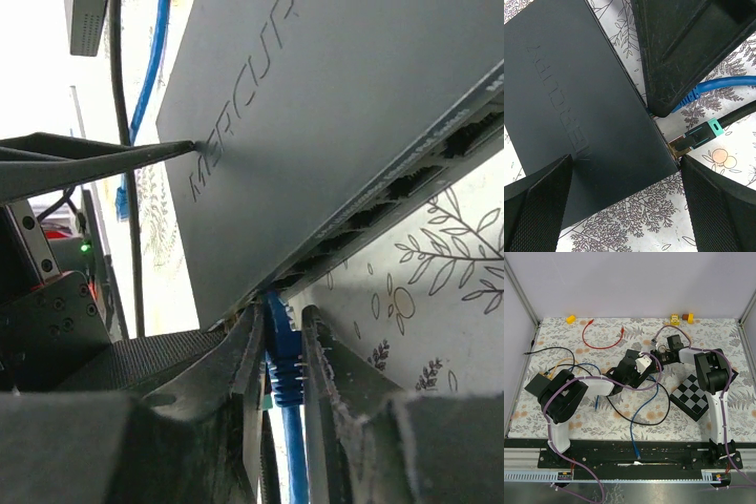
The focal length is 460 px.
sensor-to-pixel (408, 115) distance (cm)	7.3
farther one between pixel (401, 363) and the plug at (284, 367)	plug at (284, 367)
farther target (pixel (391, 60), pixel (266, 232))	pixel (266, 232)
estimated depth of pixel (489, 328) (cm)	9.0
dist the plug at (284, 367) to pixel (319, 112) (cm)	7.7
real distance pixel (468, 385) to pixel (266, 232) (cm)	6.1
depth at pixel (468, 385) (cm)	9.7
